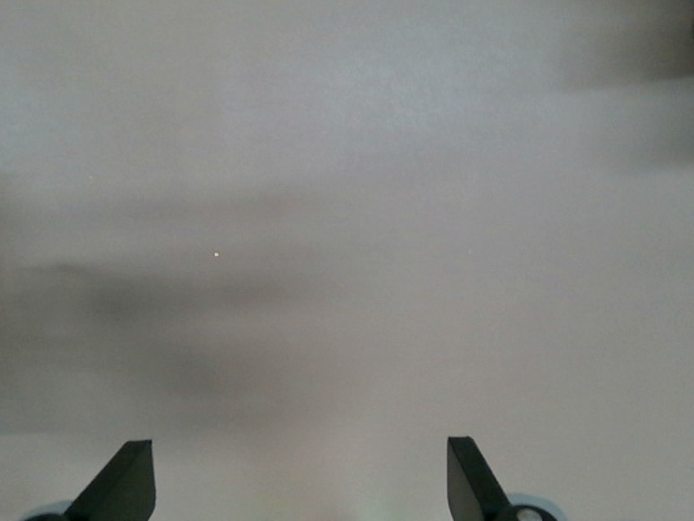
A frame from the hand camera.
### Check: the spot at (x=364, y=402) nearer than 1 meter to camera?
yes

### Say the depth of the spot at (x=356, y=236).
approx. 0.610 meters

### How distant is the spot at (x=234, y=161) from the spot at (x=364, y=402)?
approx. 0.353 meters

### What's the distance from my viewpoint to the spot at (x=422, y=349)?
approx. 0.650 meters

### Work out how far the spot at (x=356, y=236) is from the spot at (x=167, y=468).
approx. 0.420 meters

### Which of the spot at (x=167, y=468) and the spot at (x=345, y=7) is the camera farther from?
the spot at (x=167, y=468)

